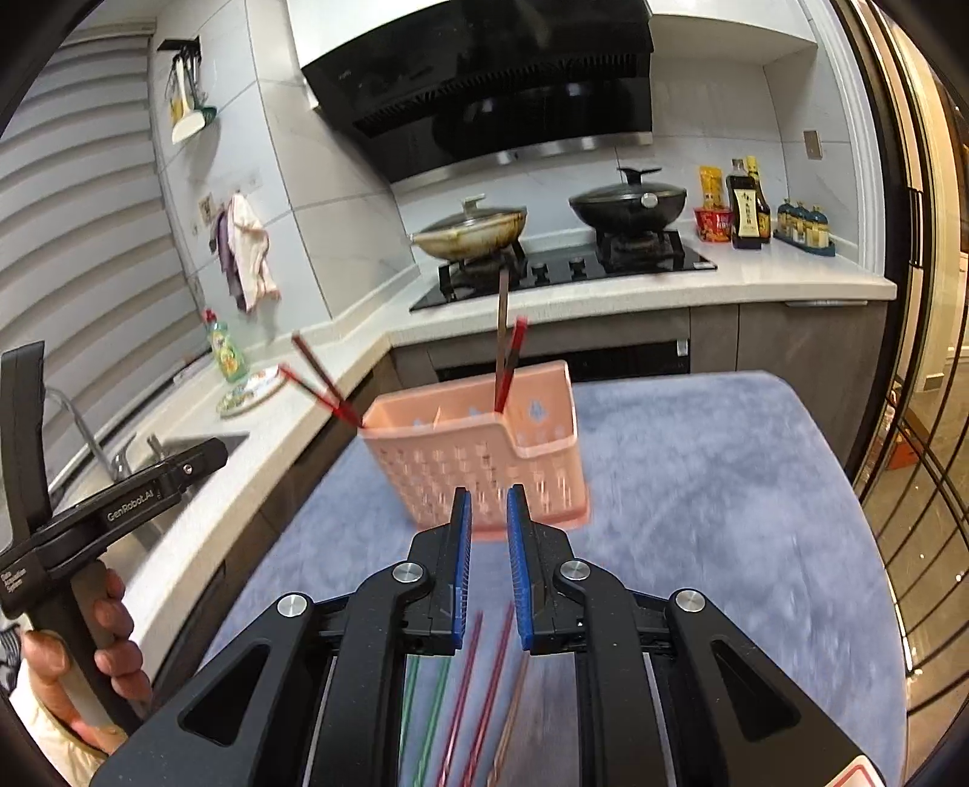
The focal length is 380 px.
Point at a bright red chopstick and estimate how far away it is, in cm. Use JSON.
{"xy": [502, 646], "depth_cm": 25.8}
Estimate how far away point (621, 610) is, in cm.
6.4
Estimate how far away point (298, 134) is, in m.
0.688
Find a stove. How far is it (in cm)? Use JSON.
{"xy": [658, 252], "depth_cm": 82.9}
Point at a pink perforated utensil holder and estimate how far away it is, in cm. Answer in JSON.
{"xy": [439, 438], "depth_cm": 29.7}
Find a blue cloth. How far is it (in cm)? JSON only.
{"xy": [718, 487], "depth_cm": 32.0}
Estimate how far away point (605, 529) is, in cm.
32.9
